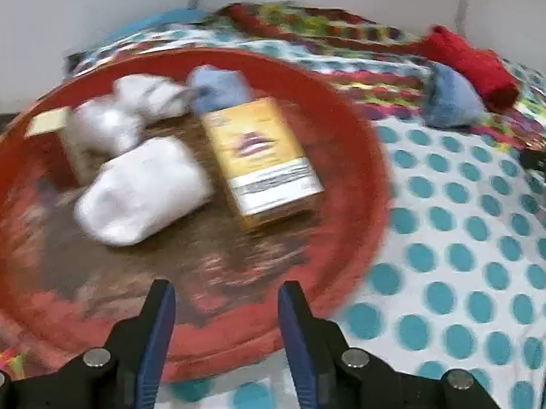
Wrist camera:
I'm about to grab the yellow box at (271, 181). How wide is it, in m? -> about 0.057 m
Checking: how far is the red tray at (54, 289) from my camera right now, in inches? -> about 8.6 in
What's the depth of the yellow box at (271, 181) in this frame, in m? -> about 0.228 m
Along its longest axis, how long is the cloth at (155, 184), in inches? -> about 3.5 in
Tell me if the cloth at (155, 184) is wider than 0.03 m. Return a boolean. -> true
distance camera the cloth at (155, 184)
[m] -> about 0.223 m
